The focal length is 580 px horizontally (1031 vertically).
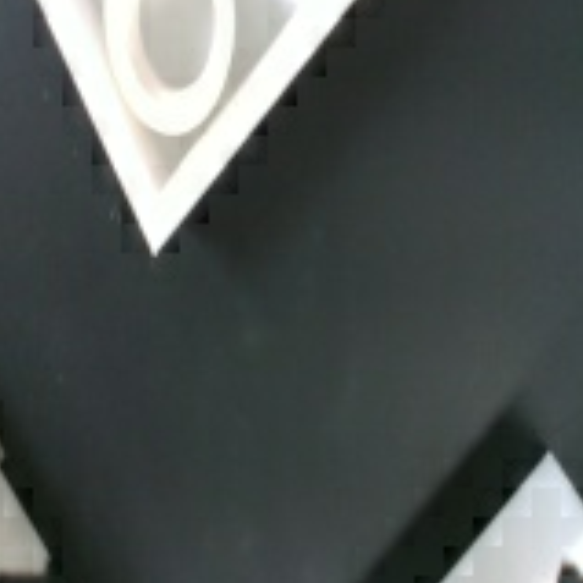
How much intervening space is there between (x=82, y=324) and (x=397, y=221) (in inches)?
4.13

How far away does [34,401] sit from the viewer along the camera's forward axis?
190 mm

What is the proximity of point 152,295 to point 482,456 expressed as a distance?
0.12m

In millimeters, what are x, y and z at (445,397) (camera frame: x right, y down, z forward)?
(53, 21, 201)

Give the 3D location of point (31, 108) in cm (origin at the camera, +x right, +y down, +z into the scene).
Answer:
(-8.0, -3.2, 17.6)

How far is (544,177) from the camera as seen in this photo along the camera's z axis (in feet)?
0.63

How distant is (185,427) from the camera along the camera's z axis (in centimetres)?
19.5

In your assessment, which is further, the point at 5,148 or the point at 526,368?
the point at 526,368

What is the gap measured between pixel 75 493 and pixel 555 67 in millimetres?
176

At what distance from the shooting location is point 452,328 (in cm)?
19.7

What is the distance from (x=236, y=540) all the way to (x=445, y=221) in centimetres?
9.4

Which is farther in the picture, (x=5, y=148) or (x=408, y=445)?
(x=408, y=445)

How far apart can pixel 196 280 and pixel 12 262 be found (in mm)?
58

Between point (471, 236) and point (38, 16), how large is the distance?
0.463 feet

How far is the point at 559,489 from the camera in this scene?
19.5 centimetres

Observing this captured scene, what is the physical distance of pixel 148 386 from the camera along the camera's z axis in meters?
0.19

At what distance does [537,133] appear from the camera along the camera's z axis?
0.19 metres

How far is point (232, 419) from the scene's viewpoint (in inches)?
7.73

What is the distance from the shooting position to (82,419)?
0.630 ft

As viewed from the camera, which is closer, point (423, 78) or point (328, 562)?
point (423, 78)

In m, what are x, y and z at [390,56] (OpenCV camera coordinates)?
(0.031, -0.041, 0.182)
